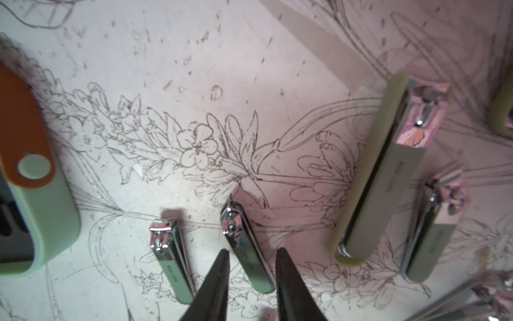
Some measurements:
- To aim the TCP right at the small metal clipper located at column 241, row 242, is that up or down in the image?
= up
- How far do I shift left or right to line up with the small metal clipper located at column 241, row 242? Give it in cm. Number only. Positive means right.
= -0.6
